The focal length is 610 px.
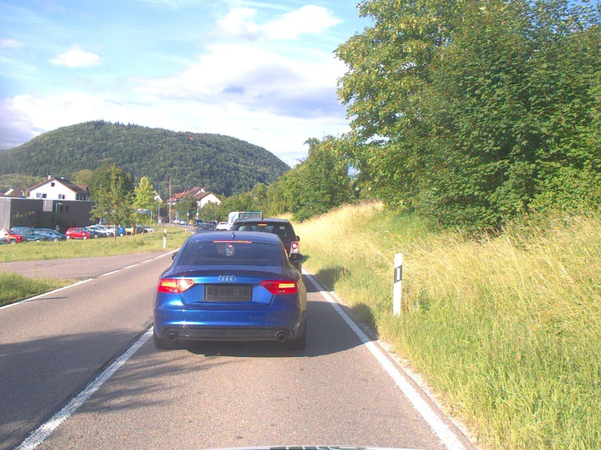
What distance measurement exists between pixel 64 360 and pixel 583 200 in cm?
1276

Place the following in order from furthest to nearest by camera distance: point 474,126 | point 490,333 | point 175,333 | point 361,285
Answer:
point 474,126
point 361,285
point 490,333
point 175,333

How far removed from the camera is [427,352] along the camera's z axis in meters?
6.88

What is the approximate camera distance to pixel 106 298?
474 inches

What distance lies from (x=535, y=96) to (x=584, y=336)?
11.0 m

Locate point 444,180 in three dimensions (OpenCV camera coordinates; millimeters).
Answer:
(4111, -1211, 17416)

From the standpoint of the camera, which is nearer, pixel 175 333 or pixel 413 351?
pixel 175 333

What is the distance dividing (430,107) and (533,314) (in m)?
13.1

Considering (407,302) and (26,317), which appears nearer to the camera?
(26,317)

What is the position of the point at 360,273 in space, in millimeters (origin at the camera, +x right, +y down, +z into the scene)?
(1542, 1190, 15643)

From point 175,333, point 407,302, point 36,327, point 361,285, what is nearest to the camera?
point 175,333

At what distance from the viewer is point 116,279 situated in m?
15.7

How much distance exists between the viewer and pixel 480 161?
57.7ft

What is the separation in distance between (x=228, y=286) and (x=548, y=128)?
39.6ft

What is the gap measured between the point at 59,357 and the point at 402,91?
1940 centimetres

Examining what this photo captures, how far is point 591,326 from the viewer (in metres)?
6.51

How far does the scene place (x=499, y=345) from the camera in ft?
22.2

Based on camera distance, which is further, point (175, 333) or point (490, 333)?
point (490, 333)

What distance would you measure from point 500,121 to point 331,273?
5854 mm

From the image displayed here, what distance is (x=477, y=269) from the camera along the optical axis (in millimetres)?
11960

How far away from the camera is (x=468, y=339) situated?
278 inches

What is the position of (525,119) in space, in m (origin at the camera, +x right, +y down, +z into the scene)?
(6.17, -2.78, 16.79)

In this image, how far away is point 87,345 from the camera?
7.35 m
